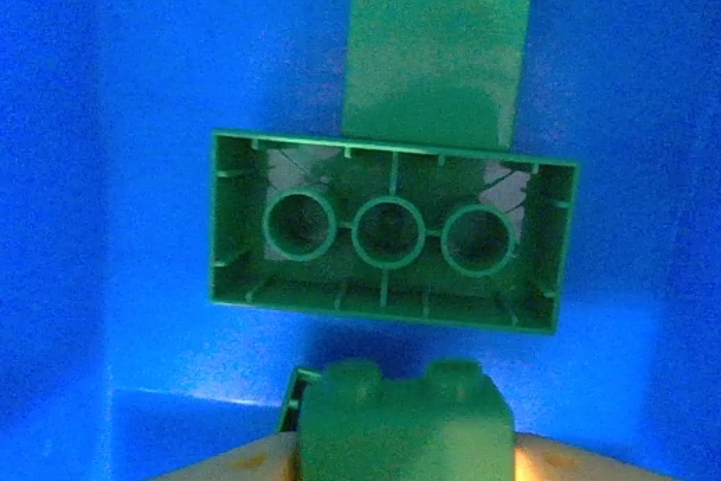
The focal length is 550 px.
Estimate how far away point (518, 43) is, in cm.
9.4
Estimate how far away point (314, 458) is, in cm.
7.9
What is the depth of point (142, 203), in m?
0.12
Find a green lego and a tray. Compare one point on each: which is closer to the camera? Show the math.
Green lego: at (403, 433), depth ≈ 7.9 cm
Tray: at (74, 196), depth ≈ 10.5 cm
Compare the depths: 7.9 < 10.5
Answer: green lego
